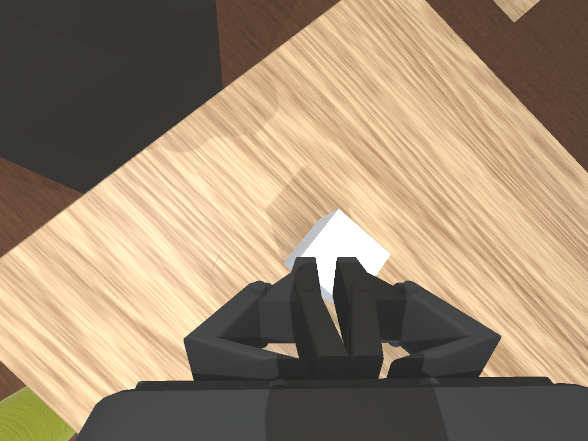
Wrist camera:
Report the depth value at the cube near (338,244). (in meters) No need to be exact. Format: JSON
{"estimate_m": 0.19}

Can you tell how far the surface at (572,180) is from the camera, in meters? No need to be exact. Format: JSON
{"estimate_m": 0.32}

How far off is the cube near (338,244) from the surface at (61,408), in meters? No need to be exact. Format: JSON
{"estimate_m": 0.22}

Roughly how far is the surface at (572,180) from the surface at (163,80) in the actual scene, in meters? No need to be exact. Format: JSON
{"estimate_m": 0.81}

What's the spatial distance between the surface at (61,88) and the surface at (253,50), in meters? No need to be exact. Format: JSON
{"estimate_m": 1.02}

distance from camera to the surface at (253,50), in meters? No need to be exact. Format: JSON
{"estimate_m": 1.30}

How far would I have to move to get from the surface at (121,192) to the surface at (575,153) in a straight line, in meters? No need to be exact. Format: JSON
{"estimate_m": 2.37}

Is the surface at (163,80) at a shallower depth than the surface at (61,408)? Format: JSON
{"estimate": false}

